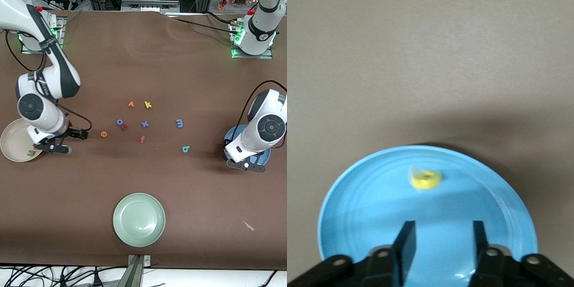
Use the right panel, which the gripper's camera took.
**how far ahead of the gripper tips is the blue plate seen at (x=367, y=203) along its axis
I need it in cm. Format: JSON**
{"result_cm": 5.3}

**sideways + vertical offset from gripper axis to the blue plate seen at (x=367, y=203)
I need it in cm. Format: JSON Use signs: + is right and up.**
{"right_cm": -7.5, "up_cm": 0.4}

